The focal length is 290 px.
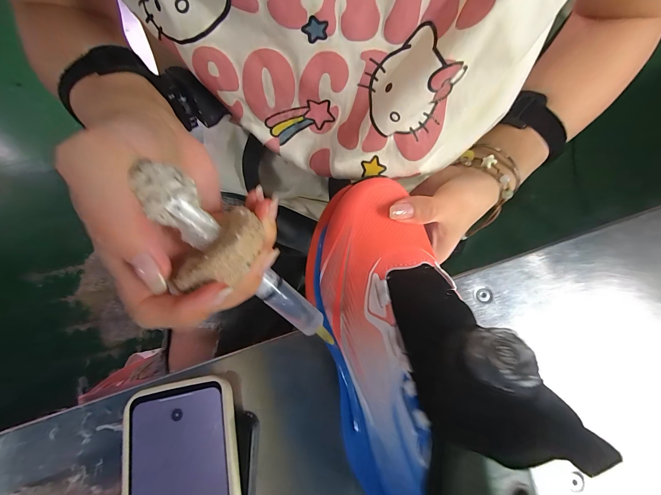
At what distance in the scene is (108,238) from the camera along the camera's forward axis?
11.6cm

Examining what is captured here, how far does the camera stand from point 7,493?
22.7 centimetres

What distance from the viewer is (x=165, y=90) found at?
220 mm

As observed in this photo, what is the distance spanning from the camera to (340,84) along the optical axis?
0.632 ft

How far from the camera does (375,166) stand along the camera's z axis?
22.8 cm

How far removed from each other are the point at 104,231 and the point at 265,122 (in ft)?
0.489

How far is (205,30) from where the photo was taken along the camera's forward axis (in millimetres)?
161

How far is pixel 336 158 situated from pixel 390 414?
0.180m

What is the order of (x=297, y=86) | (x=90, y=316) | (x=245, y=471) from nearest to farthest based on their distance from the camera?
(x=297, y=86) < (x=245, y=471) < (x=90, y=316)

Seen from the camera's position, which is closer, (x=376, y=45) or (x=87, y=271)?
(x=376, y=45)

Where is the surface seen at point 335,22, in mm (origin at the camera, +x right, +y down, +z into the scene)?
(3, -124, 158)

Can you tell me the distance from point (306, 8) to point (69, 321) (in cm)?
126.2

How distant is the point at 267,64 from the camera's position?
180 mm

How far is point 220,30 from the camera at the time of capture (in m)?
0.162

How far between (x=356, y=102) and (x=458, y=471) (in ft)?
0.739

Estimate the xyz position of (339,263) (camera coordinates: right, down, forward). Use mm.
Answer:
(6, 11, 198)

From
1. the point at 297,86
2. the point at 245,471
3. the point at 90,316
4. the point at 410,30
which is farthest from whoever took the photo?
the point at 90,316

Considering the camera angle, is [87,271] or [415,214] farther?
[87,271]

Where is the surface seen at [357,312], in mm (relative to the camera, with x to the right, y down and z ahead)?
(18, 42, 185)

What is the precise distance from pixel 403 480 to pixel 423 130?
224mm

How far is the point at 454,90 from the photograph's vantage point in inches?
7.67
